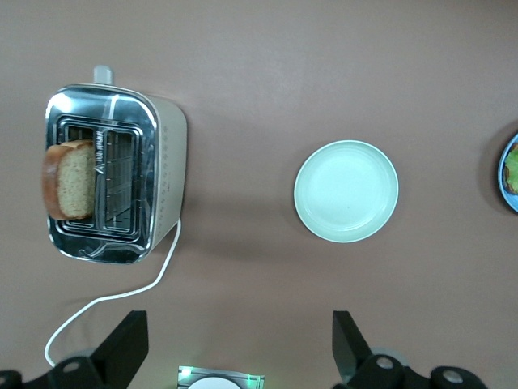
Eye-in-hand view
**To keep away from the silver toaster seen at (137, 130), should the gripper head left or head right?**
Right.

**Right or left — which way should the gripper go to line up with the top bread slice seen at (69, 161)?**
Left.

